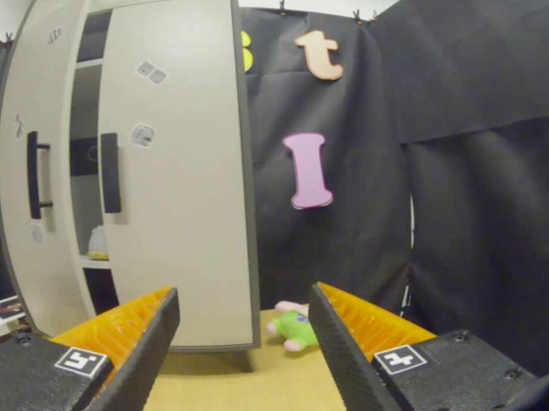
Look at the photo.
(1) Say which is more distant from the camera: the point at 253,315 or the point at 358,131.
Solution: The point at 358,131
(2) Say which is more distant from the camera: the point at 352,171 or the point at 253,299.
Solution: The point at 352,171
(3) Would the point at 252,120 be more than 60cm from the camera in this shot? True or false?
Solution: True
